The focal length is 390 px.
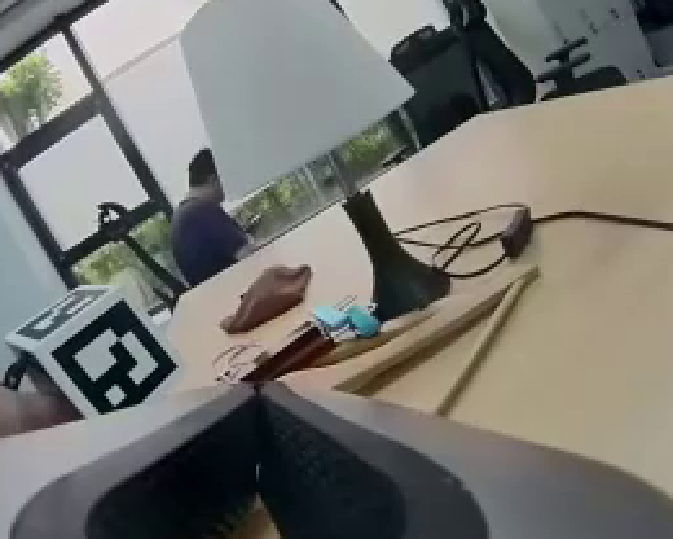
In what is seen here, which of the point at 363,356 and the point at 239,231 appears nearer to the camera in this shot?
the point at 363,356

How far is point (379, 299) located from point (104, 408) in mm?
304

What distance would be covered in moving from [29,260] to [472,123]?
8.544 ft

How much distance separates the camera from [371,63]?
0.299m

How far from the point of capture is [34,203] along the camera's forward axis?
86.31 inches

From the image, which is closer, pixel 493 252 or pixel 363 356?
pixel 363 356

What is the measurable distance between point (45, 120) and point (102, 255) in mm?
1045

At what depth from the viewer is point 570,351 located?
26.9cm

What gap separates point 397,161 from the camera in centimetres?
200.7

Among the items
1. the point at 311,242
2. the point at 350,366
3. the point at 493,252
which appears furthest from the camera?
the point at 311,242

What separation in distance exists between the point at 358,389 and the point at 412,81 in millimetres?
2001

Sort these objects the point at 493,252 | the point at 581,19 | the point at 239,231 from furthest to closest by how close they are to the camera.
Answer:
the point at 581,19
the point at 239,231
the point at 493,252

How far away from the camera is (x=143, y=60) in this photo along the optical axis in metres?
2.139

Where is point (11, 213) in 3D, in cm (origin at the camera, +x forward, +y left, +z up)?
(202.3, 212.8, 29.3)

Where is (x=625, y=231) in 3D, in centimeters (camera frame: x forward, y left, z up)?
(33.2, -26.7, 2.5)

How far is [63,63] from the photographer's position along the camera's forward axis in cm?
199.8

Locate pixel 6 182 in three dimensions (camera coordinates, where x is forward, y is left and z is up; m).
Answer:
(2.053, 2.252, 0.521)

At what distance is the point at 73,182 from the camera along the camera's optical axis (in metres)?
2.238

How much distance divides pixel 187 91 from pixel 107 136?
63.4 centimetres

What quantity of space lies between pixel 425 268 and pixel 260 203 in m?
2.278

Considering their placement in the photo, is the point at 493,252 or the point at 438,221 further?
the point at 438,221

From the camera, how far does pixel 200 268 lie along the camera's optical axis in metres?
1.542

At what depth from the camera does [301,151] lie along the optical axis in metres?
0.294
